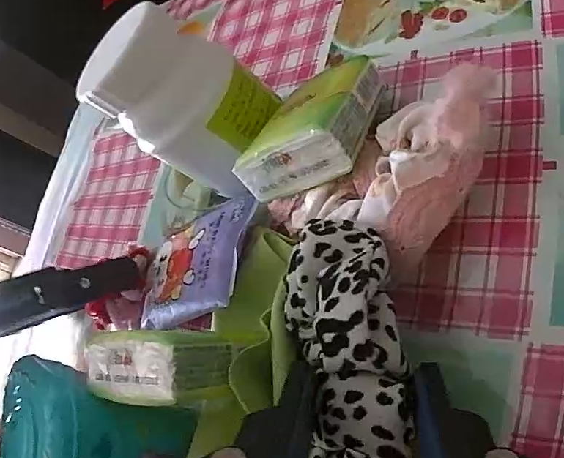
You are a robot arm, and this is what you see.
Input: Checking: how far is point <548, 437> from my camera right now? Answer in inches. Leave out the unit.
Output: 4.1
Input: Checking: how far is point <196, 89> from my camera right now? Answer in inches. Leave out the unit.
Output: 6.9
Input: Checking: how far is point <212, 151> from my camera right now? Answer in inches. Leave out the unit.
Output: 7.6
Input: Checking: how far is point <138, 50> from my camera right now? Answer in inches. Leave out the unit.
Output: 6.2
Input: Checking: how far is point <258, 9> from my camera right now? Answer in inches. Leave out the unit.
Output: 12.0
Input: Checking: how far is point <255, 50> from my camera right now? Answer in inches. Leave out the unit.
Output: 11.3
